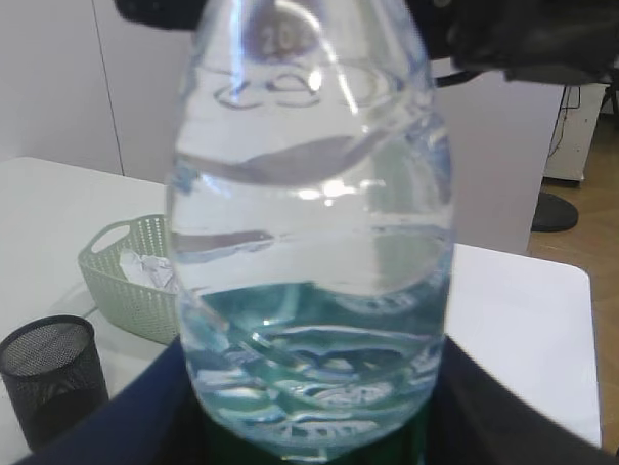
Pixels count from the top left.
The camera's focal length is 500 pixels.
Let me know the depth of the surface at [469, 269].
=> 74.1 centimetres
Farther one, the surface at [470, 136] or the surface at [123, 275]?
=> the surface at [470, 136]
the depth at the surface at [120, 240]?
=> 66.5 centimetres
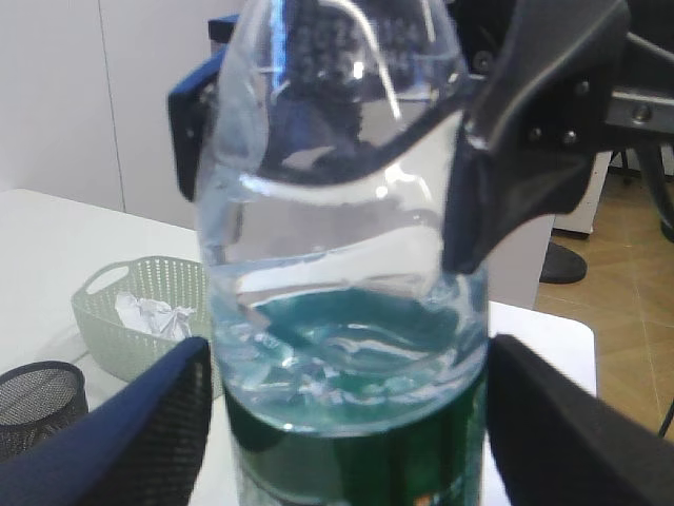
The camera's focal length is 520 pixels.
Let me know the depth of the surface at [51, 319].
=> 70.7 centimetres
Farther one, the surface at [579, 389] or the surface at [47, 403]?
=> the surface at [47, 403]
the depth at the surface at [164, 395]?
=> 9.2 centimetres
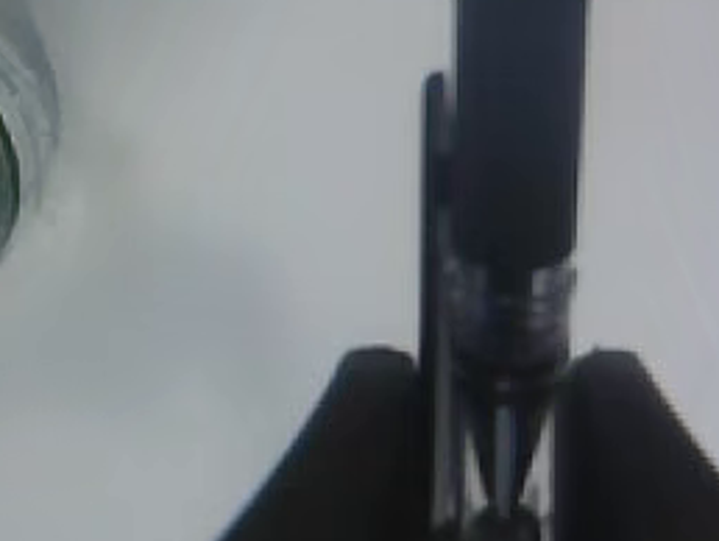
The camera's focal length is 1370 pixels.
Let me know the depth of the surface at [221, 436].
=> 33.4 centimetres
Farther one, the surface at [441, 397] or the surface at [140, 358]?
=> the surface at [140, 358]
the depth at the surface at [137, 121]?
=> 31.0 centimetres
